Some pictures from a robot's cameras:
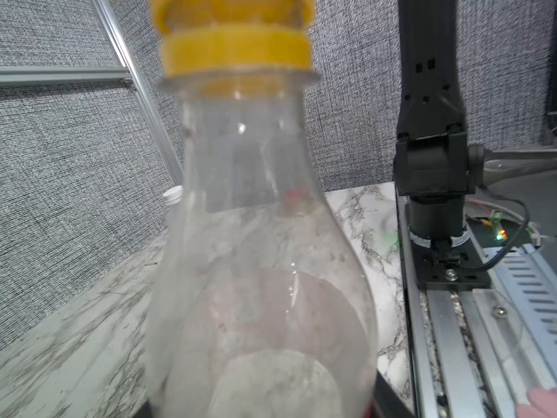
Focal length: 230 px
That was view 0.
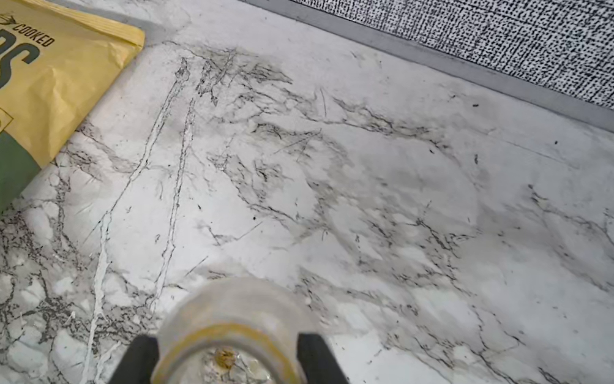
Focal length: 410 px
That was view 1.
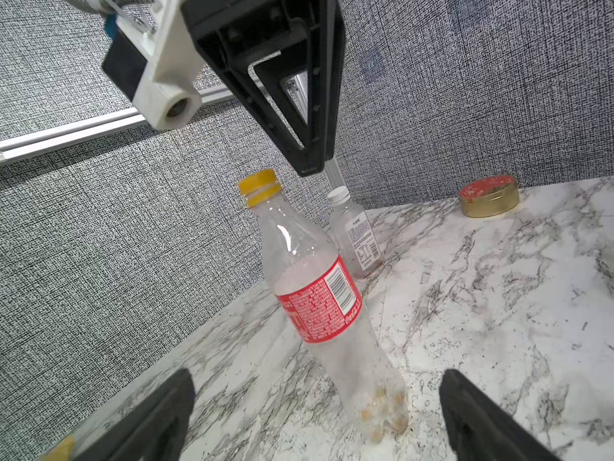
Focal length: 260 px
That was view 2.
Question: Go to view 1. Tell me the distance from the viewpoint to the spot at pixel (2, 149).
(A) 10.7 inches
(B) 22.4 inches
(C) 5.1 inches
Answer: A

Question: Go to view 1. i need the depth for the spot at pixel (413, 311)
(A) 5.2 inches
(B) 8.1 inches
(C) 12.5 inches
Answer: C

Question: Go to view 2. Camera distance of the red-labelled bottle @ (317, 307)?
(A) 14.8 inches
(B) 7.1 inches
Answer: B

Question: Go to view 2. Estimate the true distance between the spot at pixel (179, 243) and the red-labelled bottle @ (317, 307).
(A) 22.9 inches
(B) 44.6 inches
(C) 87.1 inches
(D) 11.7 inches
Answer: A

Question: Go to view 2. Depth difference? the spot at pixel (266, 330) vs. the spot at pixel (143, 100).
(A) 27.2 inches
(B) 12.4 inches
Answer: B

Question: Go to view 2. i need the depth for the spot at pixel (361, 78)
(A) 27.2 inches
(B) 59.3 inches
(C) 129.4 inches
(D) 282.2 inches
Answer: A

